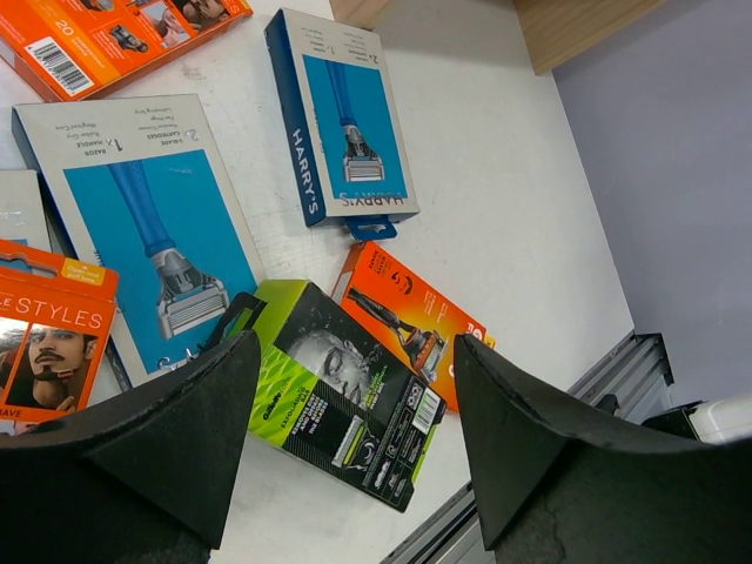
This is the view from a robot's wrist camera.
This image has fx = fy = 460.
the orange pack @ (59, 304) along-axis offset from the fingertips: 59 millimetres.
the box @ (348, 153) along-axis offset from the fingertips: 271 millimetres.
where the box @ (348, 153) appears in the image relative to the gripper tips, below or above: Above.
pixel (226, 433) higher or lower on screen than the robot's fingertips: Lower.
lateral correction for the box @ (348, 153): Left.
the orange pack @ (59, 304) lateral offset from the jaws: Left 158 millimetres.
